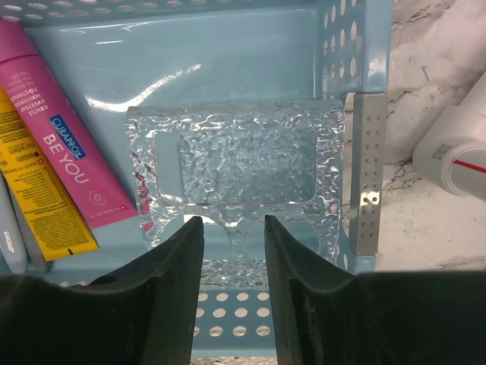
Which object is farther from the gripper's fingertips in 3D space, the pink tube near (61,144) or the basket near (364,46)?

pink tube

right or left: where does the pink tube near (61,144) have to go to get to the tray near (235,152)?

right

What is the depth of the tray near (235,152) relative to the pink tube near (61,144), as seen from the camera: farther or closer?

closer

The basket near (364,46) doesn't move. Which direction in the frame, up or down, does the tray near (235,152) have to travel to reach it?

up

